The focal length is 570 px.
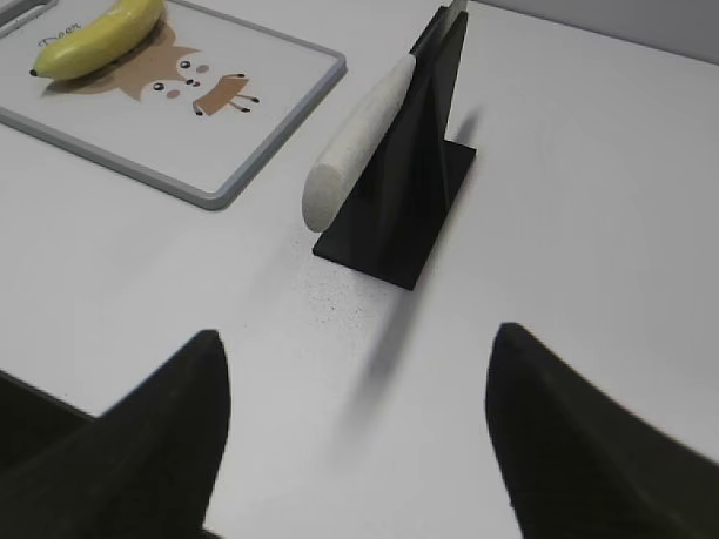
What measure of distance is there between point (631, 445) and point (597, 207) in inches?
16.30

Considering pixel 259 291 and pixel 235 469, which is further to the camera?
pixel 259 291

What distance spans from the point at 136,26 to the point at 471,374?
1.413 ft

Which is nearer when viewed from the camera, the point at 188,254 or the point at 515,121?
the point at 188,254

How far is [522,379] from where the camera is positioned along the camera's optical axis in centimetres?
10.0

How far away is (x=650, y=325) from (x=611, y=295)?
31 millimetres

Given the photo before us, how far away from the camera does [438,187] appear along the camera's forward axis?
1.389ft

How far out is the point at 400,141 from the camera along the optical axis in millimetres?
335

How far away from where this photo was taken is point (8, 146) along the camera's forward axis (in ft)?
1.540

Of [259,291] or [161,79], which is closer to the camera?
[259,291]

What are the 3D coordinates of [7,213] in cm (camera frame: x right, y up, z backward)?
(-25.7, 4.1, -42.7)

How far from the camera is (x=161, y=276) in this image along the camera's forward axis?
0.400 m

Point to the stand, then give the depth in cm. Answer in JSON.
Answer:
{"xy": [407, 191], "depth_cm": 40.5}

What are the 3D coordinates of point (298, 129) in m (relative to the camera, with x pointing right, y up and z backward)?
(-0.053, 0.122, -0.499)

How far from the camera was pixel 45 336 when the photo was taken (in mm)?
369

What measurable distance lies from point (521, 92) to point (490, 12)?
14.0cm

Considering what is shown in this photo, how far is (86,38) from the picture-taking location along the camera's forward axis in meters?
0.500

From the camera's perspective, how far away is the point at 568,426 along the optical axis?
83 millimetres
